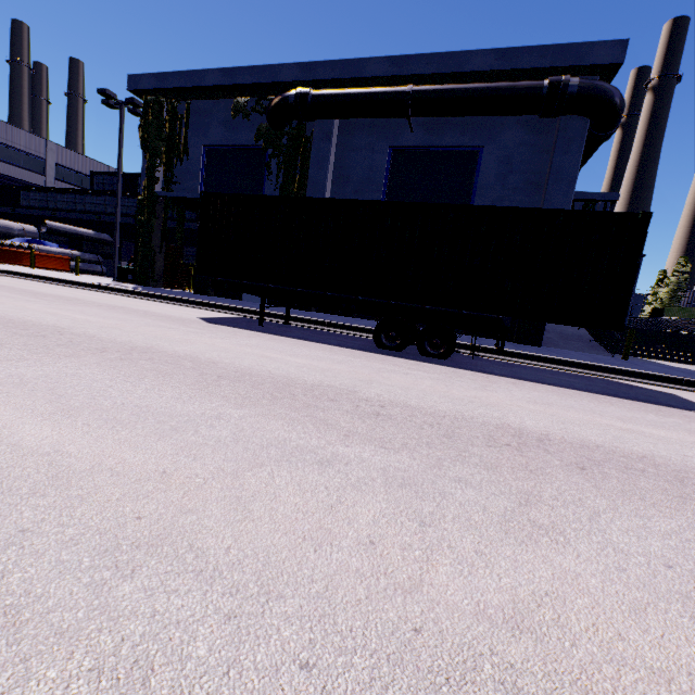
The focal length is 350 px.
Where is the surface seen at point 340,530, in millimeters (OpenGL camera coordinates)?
(-35, -895, -1699)

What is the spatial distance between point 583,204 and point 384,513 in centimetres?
4786

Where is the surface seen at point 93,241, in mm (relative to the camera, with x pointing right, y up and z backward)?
(-22780, 9512, -31219)

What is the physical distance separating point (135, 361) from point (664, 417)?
7561 millimetres

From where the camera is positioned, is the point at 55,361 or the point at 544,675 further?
the point at 55,361

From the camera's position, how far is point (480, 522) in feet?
6.31

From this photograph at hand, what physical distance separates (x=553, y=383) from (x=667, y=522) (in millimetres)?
5260

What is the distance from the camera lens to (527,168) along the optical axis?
1384 centimetres

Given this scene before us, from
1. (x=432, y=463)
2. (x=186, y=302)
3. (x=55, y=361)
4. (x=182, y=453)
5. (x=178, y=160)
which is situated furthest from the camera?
(x=178, y=160)

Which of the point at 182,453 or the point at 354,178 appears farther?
the point at 354,178

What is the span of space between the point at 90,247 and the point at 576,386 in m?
40.9

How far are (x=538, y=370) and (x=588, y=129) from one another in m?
10.4

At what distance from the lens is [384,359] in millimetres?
7074

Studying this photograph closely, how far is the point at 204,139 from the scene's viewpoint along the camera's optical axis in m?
18.2

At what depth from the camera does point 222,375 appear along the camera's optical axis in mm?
4223

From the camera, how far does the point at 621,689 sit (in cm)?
112

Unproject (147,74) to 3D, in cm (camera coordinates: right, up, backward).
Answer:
(-1011, 1378, -1753)

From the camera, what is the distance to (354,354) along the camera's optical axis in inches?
285

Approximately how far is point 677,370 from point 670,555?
13.2 metres

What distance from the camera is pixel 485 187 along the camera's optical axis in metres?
14.3

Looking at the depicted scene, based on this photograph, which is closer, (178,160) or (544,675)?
(544,675)

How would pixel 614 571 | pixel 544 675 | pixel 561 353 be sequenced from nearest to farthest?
pixel 544 675
pixel 614 571
pixel 561 353

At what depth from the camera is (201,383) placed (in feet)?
12.3
